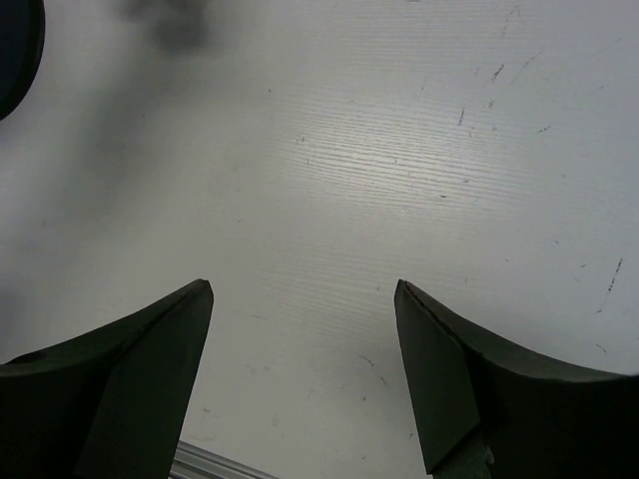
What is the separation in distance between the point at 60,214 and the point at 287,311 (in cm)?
30.8

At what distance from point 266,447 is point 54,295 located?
313 mm

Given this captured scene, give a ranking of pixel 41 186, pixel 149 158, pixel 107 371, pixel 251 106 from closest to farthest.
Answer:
pixel 107 371, pixel 251 106, pixel 149 158, pixel 41 186

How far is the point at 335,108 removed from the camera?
0.359 metres

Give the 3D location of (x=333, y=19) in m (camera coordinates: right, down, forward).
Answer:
(0.013, -0.208, 0.357)

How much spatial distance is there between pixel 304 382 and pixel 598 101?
0.344m

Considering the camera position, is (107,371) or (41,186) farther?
(41,186)

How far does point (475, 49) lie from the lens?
0.322 m

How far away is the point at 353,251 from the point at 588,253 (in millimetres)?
187

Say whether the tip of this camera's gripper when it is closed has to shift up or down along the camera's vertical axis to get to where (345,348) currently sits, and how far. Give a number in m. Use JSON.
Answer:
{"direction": "down", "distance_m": 0.079}

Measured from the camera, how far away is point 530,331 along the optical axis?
0.316m

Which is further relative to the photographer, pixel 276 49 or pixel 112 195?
pixel 112 195

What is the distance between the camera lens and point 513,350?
0.275 ft

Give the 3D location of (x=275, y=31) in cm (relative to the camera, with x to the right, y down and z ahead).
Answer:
(-4.3, -20.7, 37.5)

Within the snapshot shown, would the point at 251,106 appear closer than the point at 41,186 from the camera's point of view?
Yes

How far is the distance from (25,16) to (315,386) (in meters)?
0.522

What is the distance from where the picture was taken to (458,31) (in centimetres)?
32.6

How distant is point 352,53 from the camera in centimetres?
35.3

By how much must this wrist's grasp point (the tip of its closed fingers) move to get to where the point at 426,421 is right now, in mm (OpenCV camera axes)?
(37, 33, -40)

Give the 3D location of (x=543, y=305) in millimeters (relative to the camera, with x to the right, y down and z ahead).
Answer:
(181, 49, 313)

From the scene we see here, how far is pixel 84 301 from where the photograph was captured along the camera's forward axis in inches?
17.92

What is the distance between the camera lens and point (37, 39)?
45.6 centimetres

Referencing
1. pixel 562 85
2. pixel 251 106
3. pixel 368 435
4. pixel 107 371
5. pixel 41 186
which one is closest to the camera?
pixel 107 371

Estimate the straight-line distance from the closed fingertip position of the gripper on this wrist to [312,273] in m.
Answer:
0.221

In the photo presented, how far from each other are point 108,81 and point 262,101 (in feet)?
0.641

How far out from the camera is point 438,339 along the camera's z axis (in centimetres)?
9.9

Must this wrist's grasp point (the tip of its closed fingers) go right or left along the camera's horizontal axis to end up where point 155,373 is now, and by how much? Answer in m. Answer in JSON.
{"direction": "left", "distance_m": 0.036}
